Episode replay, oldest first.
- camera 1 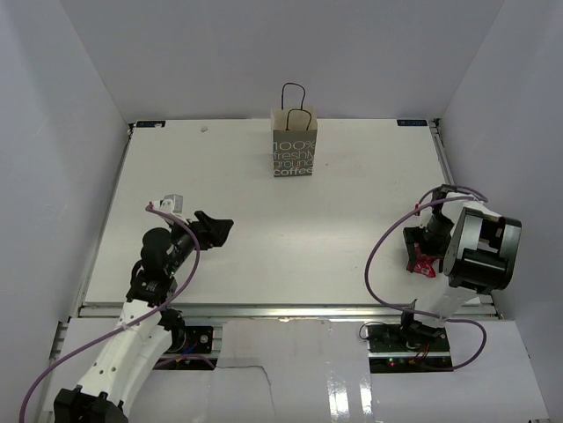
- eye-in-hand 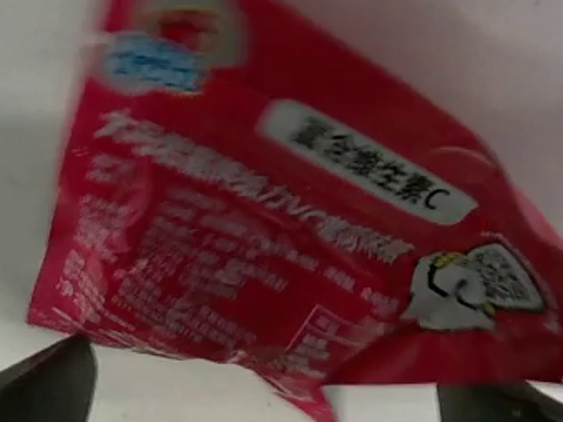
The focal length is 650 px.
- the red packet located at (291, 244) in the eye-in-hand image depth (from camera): 3.8 inches.
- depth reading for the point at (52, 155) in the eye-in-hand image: 3.9 inches.
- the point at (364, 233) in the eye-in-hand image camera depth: 3.6 inches.
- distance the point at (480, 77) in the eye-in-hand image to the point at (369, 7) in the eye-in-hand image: 0.8 inches.
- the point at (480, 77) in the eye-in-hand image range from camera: 3.4 inches.
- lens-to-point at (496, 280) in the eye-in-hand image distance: 3.6 inches.
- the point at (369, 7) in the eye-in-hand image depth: 3.0 inches.
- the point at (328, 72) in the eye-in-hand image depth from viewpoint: 3.0 inches.
